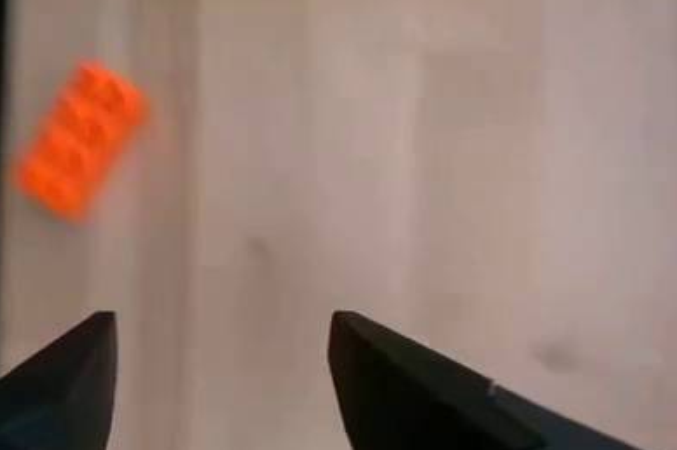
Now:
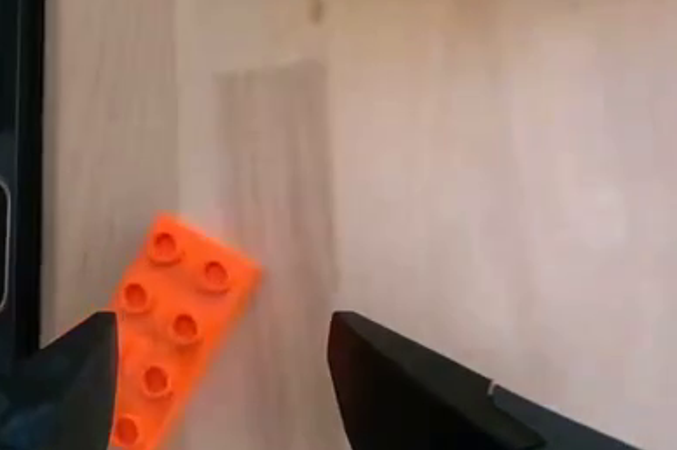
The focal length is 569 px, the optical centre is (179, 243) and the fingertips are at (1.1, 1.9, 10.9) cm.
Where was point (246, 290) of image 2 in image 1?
[138, 116]
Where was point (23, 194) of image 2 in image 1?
out of view
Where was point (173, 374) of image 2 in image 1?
[86, 159]
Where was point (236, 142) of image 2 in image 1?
[139, 18]
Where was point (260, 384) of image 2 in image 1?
[145, 179]
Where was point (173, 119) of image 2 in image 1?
out of view
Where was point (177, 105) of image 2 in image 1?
out of view
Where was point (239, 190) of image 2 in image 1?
[139, 51]
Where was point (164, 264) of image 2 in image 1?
[84, 90]
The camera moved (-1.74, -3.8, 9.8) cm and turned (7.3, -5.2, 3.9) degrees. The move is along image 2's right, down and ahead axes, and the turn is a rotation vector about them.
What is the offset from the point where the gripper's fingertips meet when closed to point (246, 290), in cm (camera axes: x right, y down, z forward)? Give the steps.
Match in image 1: (138, 116)
Lens distortion: small
Corrected for the turn = (138, 116) rotated by (-7.3, 5.2, -3.9) degrees = (184, 192)
Parallax in y = 192 - 290 = -98 px
Pixels from centre = 192 - 243 = -51 px
Depth = (focal length × move down - pixels from centre × move ahead) / parallax = (569 × (-3.8) - (-51) × 9.8) / (-98) = (-2162.2 - (-499.8)) / (-98) = -1662.4 / (-98) = 17.0 cm
Right of the camera = (x - centre x) × depth / focal length = (246 - 179) × 17.0 / 569 = 2.0 cm
Down from the camera = (y - centre y) × depth / focal length = (290 - 243) × 17.0 / 569 = 1.4 cm
Offset = (right, down, depth) - fingertips = (2.0, 1.4, 17.0) - (1.1, 1.9, 10.9) = (0.9, -0.5, 6.1) cm
Between the fingers? no
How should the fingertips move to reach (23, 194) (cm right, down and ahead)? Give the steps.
Match in image 1: out of view, so can't triangulate
Depth ≈ 19.1 cm
Right of the camera = (x - centre x) × depth / focal length = (23 - 179) × 19.1 / 569 = -5.2 cm
Down from the camera = (y - centre y) × depth / focal length = (194 - 243) × 19.1 / 569 = -1.6 cm
Offset = (right, down, depth) - fingertips = (-5.2, -1.6, 19.1) - (1.1, 1.9, 10.9) = (-6.3, -3.5, 8.2) cm
Between the fingers? no
